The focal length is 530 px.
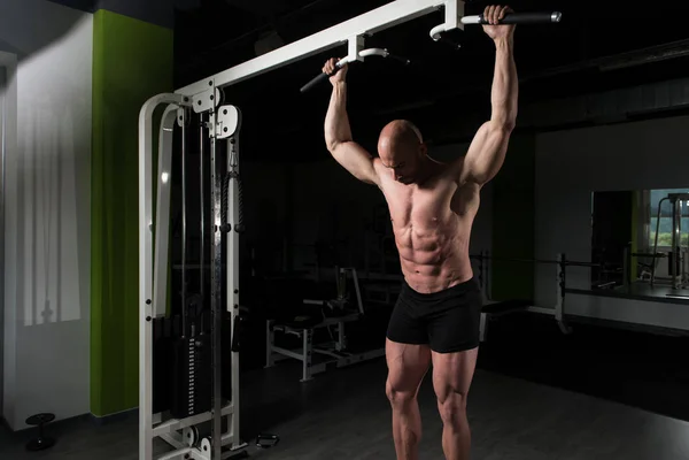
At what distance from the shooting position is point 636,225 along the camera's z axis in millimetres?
6031

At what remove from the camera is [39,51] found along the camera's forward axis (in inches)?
110

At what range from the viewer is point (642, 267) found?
20.3 feet

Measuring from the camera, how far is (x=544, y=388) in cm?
368

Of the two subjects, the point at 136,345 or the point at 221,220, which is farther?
the point at 136,345

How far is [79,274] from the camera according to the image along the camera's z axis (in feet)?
9.61

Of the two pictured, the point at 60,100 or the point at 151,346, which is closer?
the point at 151,346

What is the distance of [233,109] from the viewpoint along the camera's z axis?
235cm

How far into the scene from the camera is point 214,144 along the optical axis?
2449 millimetres

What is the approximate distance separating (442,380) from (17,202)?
2387 mm

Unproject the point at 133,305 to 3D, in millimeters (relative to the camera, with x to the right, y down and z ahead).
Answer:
(-1198, 428, 3014)

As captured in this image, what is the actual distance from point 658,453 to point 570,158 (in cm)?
443

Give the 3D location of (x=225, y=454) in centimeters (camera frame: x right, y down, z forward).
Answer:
(-58, 109, 256)

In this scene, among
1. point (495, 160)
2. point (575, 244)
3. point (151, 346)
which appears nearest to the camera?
point (495, 160)

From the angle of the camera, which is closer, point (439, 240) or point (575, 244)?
point (439, 240)

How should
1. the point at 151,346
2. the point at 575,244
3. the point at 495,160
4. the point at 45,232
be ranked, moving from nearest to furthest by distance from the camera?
the point at 495,160 → the point at 151,346 → the point at 45,232 → the point at 575,244

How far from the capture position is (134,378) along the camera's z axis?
303 centimetres

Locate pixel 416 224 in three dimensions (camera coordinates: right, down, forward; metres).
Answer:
(0.23, -0.02, 1.68)

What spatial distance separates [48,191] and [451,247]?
228 centimetres

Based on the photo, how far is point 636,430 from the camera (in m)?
2.93

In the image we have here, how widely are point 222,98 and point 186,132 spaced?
29cm

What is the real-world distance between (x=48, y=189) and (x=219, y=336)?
1.30m

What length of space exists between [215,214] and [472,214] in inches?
49.8
